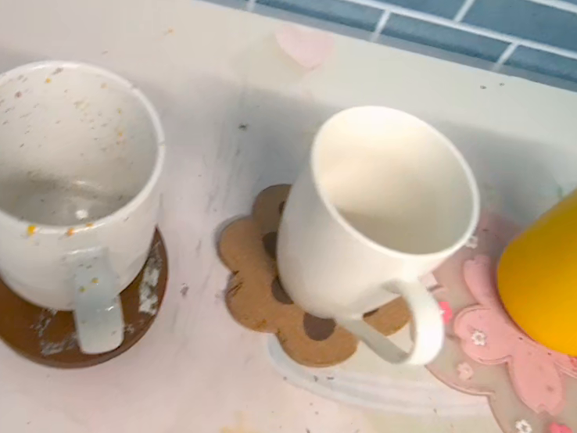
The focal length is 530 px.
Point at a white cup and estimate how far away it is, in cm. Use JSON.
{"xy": [380, 207], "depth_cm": 30.4}
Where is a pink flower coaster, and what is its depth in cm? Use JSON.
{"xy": [547, 389], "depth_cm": 32.5}
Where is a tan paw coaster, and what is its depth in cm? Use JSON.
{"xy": [317, 344], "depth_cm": 31.0}
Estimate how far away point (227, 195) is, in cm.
35.8
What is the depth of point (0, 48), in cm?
39.0
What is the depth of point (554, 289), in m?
0.30
